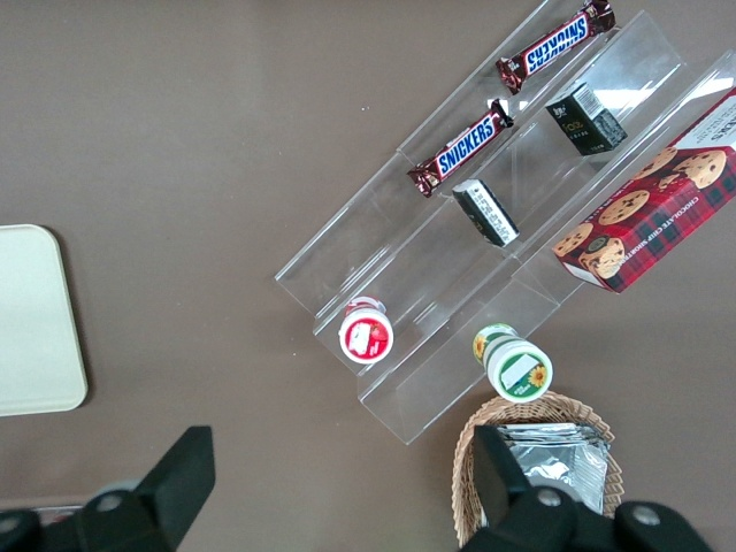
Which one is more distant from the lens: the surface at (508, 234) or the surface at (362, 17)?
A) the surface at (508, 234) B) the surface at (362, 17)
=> B
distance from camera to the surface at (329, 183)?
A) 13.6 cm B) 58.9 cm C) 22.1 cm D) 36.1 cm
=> B
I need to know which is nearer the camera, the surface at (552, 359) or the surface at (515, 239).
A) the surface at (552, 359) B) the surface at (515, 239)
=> B
